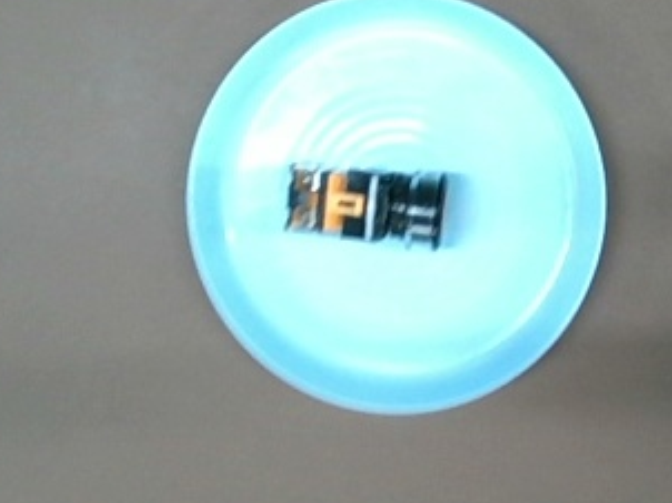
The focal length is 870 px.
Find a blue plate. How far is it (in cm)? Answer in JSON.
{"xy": [408, 83], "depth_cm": 38.2}
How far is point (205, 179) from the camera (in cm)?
38.8
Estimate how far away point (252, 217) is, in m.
0.395
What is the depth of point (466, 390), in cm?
39.1
